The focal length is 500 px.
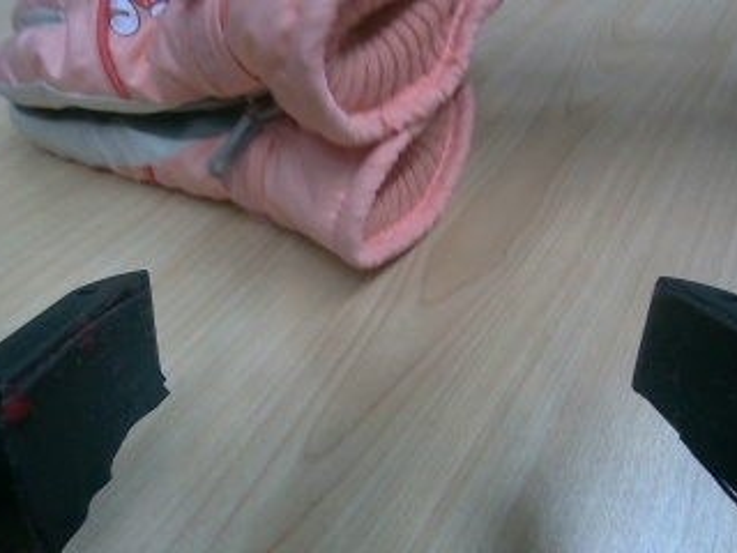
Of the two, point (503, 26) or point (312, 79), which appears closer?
point (312, 79)

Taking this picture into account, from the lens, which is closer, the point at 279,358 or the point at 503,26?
the point at 279,358

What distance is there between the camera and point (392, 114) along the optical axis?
14.3 cm

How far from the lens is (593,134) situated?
21.5 cm

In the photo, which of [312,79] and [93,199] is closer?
[312,79]

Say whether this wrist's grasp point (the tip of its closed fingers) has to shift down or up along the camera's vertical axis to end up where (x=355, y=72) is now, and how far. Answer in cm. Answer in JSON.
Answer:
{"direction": "up", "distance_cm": 6.2}

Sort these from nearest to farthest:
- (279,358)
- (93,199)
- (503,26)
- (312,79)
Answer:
(312,79)
(279,358)
(93,199)
(503,26)

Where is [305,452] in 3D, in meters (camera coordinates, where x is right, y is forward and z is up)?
(-0.016, 0.127, -0.045)

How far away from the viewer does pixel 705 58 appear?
0.837 feet

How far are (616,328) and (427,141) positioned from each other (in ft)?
0.273

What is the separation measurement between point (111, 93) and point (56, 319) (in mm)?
126

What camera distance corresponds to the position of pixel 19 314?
0.519ft

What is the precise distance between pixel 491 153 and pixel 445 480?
13.6 centimetres

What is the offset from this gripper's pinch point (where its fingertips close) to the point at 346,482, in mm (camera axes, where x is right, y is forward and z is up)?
(-11, 8, -43)

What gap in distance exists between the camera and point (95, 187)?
20.1 centimetres

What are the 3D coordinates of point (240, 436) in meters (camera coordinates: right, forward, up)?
(-0.034, 0.130, -0.042)

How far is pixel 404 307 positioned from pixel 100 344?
99mm

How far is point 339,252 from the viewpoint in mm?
153

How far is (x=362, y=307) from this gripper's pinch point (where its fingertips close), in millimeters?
44

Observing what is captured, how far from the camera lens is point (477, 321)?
15.3 centimetres

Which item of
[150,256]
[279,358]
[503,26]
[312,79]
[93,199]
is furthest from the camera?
[503,26]

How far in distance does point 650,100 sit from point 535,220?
10.4 centimetres

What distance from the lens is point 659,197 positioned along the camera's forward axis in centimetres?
18.8

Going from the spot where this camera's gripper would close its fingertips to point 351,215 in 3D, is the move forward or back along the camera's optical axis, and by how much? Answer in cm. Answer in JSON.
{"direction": "forward", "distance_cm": 3.0}

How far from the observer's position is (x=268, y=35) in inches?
4.76

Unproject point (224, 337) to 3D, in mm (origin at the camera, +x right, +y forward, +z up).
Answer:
(-44, 151, -19)
